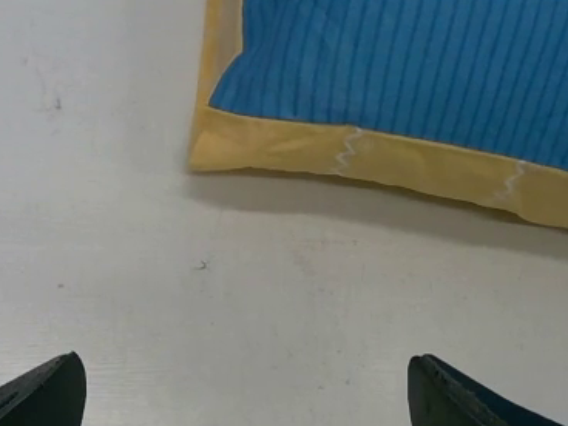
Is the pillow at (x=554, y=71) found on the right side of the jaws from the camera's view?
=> Yes.
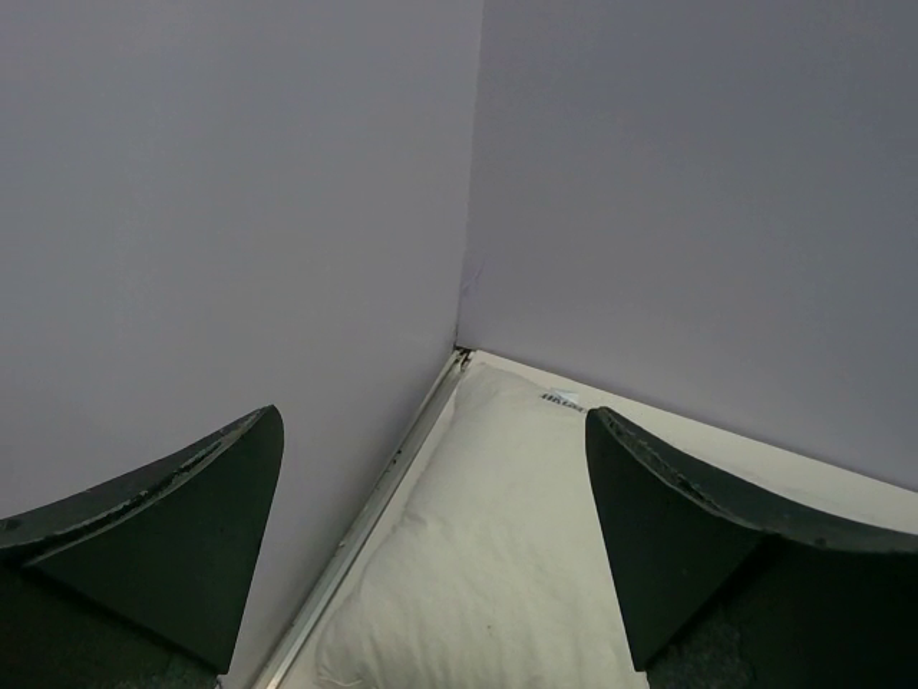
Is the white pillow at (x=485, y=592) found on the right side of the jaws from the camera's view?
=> Yes.
